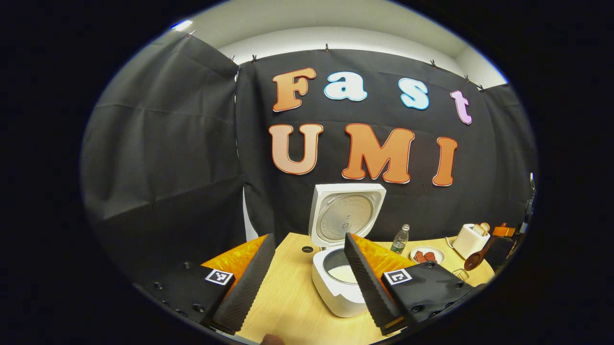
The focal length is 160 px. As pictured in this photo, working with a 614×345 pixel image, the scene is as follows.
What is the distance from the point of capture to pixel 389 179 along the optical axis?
2.158ft

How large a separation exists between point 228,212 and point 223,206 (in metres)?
0.06

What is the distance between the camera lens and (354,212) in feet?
1.35

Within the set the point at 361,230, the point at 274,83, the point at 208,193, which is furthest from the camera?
the point at 274,83

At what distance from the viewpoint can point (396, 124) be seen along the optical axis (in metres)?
0.61

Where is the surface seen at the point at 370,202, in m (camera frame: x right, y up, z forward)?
(0.182, -0.094, 0.406)

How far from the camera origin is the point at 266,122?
0.85 meters

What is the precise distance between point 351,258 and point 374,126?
69.4 centimetres

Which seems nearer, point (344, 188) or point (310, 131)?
point (344, 188)

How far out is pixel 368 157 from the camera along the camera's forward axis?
670mm

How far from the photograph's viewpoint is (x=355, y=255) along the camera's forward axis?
10.4cm

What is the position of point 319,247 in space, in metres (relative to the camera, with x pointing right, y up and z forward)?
(0.062, -0.418, 0.687)

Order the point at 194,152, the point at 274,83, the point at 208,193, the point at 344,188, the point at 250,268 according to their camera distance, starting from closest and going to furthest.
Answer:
the point at 250,268 < the point at 344,188 < the point at 194,152 < the point at 208,193 < the point at 274,83

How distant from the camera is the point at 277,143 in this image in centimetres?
83.4

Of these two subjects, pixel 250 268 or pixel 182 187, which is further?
pixel 182 187

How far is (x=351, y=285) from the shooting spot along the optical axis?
0.26 metres

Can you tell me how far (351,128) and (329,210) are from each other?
48.1cm

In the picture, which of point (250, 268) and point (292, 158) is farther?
point (292, 158)

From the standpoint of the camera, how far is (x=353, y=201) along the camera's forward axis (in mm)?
397

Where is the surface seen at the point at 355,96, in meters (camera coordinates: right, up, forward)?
(0.247, 0.450, 0.661)

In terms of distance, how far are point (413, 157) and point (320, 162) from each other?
1.560ft

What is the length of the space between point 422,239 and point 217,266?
98.1cm

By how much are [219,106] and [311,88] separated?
1.803ft
